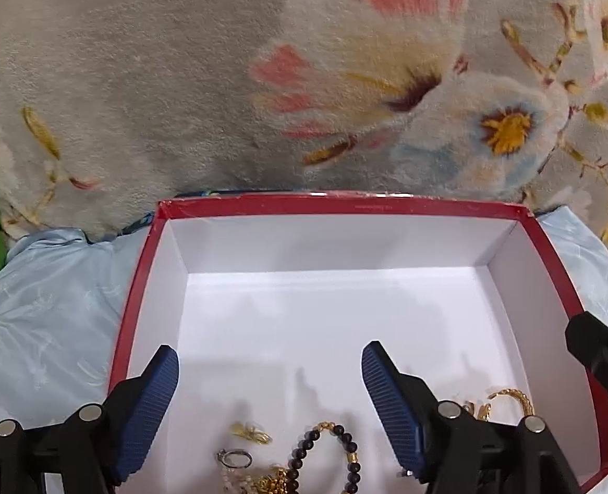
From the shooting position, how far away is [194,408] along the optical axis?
0.21 meters

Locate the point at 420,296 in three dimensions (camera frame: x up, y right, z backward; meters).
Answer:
(-0.045, 0.111, -0.287)

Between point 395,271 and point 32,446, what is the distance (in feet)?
0.99

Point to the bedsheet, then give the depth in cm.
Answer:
(23, 330), 22.8 cm

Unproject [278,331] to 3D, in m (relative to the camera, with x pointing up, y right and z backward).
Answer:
(-0.069, -0.020, -0.256)

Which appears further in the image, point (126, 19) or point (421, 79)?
point (421, 79)

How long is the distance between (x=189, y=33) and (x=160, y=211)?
14.0cm

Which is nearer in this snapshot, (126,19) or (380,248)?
(126,19)

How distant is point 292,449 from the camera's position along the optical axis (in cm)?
19.4

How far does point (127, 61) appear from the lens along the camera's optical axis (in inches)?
7.82

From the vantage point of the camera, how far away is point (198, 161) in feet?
0.98

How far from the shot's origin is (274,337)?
25.2cm

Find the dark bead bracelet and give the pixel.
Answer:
(323,466)

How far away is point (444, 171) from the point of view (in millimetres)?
327

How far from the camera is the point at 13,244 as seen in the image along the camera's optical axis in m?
0.32

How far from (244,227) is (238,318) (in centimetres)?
7.7

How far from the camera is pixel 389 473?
184 mm

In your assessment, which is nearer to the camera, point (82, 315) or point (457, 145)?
point (82, 315)

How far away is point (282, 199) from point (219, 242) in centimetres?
6.6

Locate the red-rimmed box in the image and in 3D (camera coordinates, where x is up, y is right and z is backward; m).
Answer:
(378, 208), at (0.030, 0.058, -0.244)
